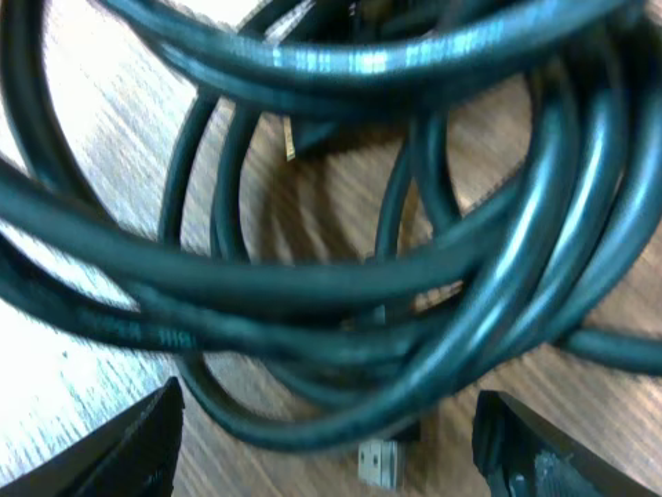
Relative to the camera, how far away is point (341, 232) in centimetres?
12.2

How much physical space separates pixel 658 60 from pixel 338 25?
89 millimetres

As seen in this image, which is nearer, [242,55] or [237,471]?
[242,55]

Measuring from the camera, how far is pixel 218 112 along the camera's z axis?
0.447 ft

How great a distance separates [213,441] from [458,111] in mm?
111

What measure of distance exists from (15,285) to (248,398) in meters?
0.070

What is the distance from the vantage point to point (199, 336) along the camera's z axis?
0.064 meters

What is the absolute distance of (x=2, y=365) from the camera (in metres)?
0.135

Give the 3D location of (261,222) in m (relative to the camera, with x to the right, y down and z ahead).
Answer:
(-0.020, -0.007, 0.127)

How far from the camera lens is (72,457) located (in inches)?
2.50

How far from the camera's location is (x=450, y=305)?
60 millimetres

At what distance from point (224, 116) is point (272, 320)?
9.2cm

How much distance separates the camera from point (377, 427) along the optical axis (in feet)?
0.206

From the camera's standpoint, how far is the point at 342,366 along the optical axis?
0.206 feet

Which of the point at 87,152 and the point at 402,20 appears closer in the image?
the point at 402,20

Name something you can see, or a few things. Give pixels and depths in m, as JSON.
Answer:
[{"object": "small metal plug", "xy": [379, 459], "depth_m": 0.109}]

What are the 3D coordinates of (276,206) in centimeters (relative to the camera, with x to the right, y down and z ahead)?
(-1.5, -1.2, 12.7)
